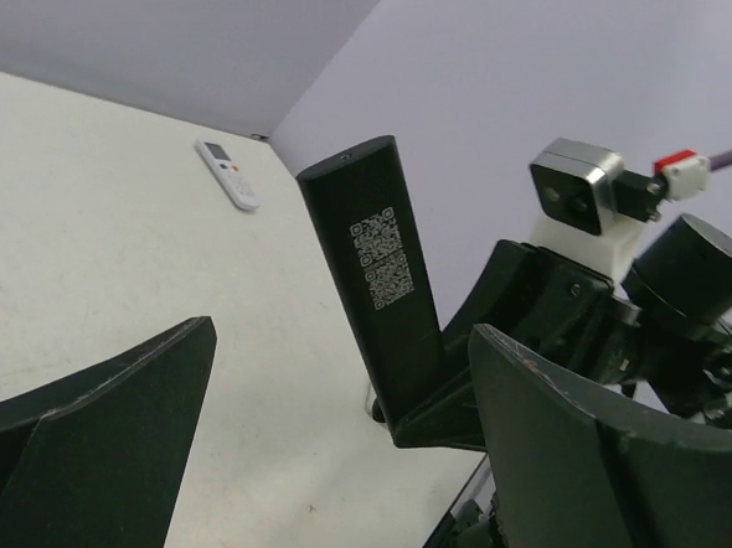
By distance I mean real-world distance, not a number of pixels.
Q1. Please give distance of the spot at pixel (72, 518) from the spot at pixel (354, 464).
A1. 49.4 centimetres

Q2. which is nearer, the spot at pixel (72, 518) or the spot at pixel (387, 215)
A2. the spot at pixel (72, 518)

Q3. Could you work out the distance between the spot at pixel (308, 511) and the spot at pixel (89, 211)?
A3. 37.8 centimetres

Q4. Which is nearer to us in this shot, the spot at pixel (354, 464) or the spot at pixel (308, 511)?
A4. the spot at pixel (308, 511)

